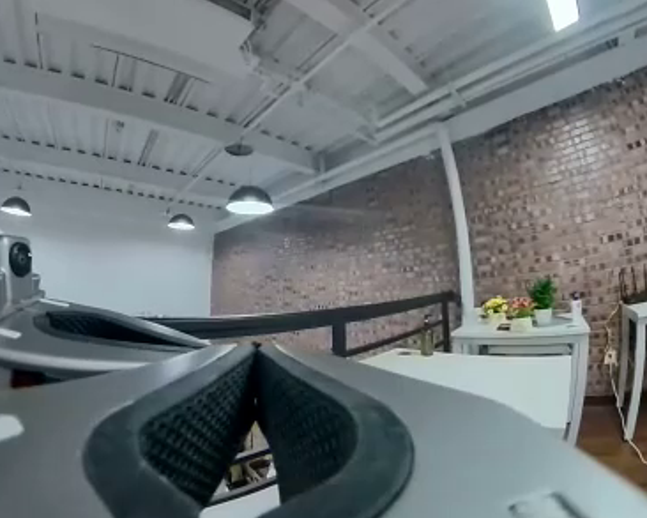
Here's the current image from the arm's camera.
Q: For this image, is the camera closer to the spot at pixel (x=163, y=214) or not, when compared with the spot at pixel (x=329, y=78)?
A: nope
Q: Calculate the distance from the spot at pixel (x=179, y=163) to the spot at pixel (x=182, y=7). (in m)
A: about 2.93 m
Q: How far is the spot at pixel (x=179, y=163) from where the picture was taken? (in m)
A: about 3.72 m
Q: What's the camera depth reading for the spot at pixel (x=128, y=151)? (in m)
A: about 3.15 m
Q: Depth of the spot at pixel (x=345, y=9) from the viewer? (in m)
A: about 1.41 m
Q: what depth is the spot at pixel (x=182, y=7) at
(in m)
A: about 1.17 m
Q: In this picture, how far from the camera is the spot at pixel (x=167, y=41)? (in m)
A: about 1.40 m
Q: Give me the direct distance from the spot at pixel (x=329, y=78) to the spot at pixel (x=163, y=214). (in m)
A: about 4.30 m
